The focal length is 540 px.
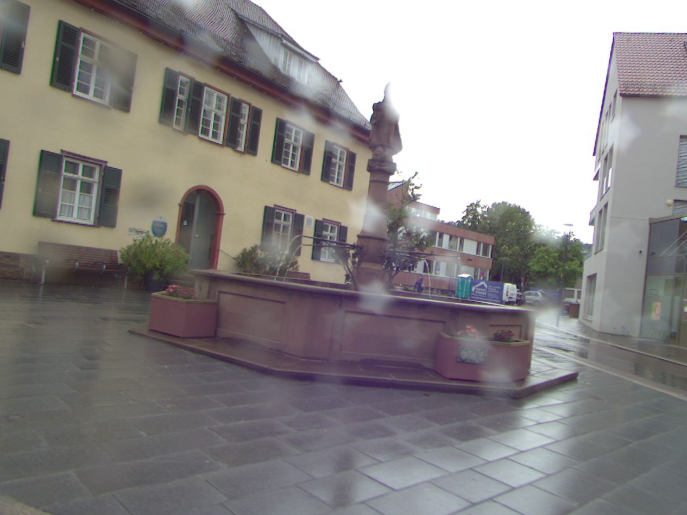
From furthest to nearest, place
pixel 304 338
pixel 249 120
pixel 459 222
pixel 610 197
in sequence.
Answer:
pixel 459 222, pixel 610 197, pixel 249 120, pixel 304 338

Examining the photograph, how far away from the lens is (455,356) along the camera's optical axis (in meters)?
6.72

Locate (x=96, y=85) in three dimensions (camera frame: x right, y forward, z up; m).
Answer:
(-7.12, 16.57, 4.82)

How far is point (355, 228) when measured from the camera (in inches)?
924

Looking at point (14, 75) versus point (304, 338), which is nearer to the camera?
point (304, 338)

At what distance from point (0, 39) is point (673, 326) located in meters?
23.1

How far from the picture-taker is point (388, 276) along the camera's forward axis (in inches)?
416

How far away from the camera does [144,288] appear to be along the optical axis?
1585 cm

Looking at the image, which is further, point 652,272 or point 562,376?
point 652,272

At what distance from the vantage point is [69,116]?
559 inches

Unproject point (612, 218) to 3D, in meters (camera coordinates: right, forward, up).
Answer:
(12.55, 23.86, 1.77)

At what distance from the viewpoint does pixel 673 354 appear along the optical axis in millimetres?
16745

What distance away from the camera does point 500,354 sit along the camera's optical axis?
22.2 ft

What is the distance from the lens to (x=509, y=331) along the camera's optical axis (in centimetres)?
773

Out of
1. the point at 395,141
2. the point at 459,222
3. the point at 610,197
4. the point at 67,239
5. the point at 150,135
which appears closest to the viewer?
the point at 395,141

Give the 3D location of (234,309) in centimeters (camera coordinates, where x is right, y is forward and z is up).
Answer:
(-157, 808, -73)

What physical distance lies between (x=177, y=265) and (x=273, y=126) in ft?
22.4

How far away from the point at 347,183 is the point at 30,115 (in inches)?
470

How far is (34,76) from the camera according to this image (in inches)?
534

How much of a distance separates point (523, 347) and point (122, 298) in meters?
11.7

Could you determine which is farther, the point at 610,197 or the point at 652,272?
the point at 610,197

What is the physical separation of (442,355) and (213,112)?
1311 cm

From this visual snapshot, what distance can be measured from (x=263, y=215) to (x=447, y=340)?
1334 centimetres
